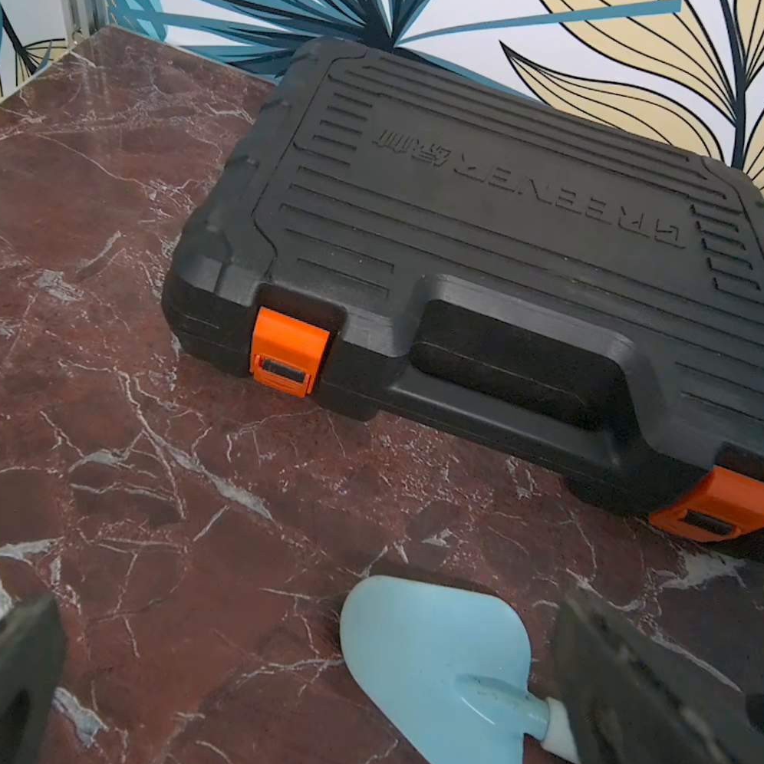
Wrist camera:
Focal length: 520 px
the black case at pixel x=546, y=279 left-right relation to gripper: Right
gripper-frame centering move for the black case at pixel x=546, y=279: Right 13 cm, down 2 cm
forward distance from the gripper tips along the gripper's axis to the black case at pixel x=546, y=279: 20 cm
